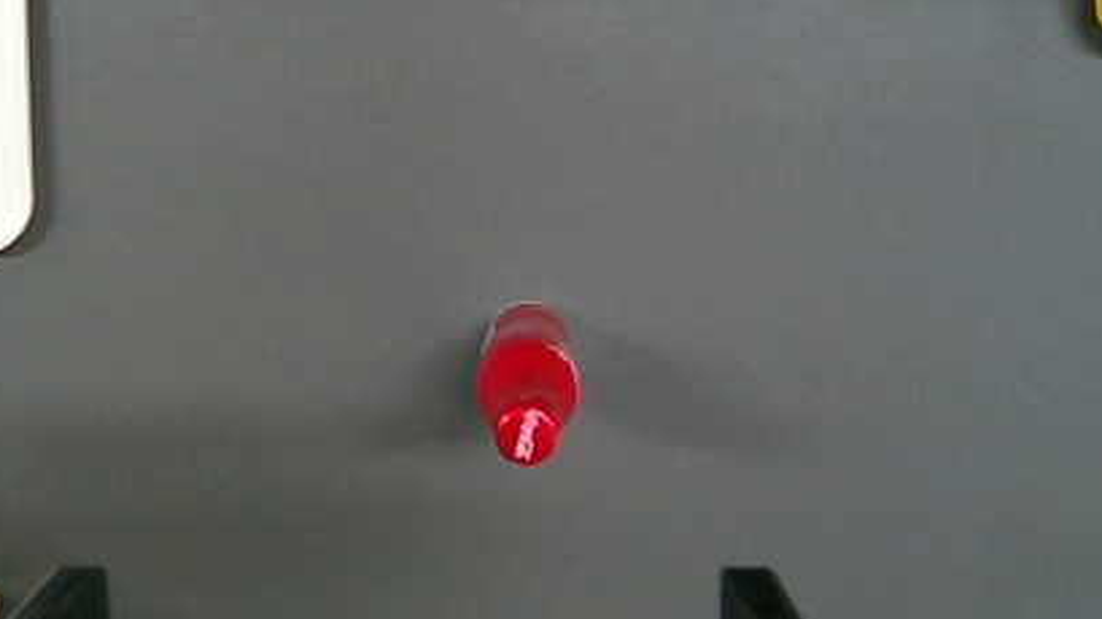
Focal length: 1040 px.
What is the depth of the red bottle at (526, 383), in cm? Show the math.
Real size ~ 4.9 cm
Edge pixels: (477, 395), (574, 373)
Size in the image = sqrt((574 - 477)**2 + (395 - 373)**2) = 99 px
Distance = focal length * real size / size in the image = 1040 * 4.9 / 99 = 51.5 cm
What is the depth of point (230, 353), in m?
0.640
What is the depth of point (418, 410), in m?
0.639
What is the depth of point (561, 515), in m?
0.642
